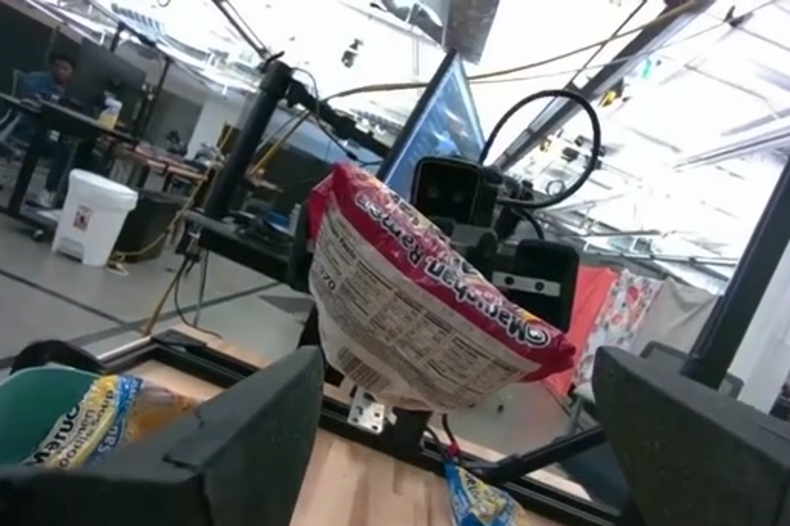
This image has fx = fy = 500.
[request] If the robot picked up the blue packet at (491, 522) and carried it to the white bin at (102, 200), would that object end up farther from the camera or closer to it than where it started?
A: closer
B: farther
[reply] B
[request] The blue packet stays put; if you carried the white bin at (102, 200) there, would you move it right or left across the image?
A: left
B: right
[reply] B
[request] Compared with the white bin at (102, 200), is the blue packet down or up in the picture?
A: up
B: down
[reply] B
